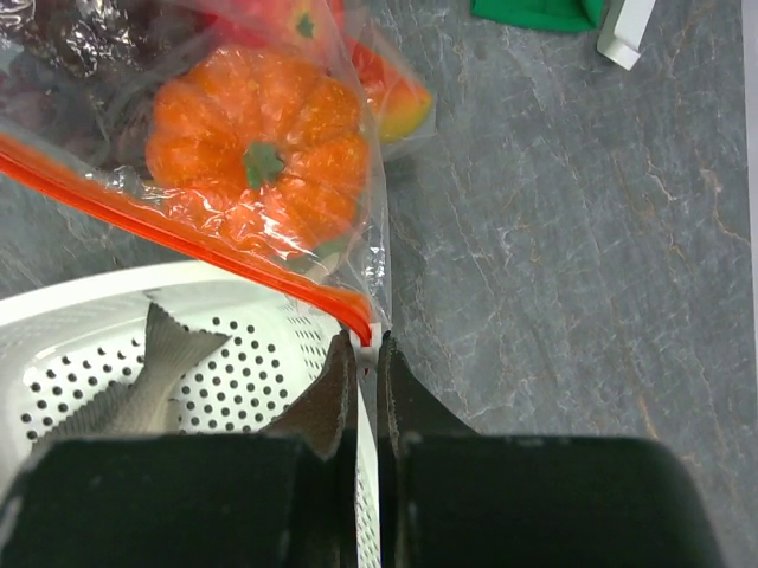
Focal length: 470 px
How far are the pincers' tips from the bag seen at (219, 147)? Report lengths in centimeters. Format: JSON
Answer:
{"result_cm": 8.3}
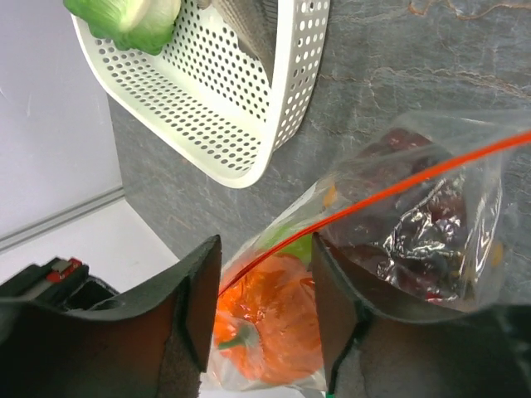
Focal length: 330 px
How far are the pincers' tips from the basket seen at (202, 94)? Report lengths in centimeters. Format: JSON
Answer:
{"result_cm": 33.5}
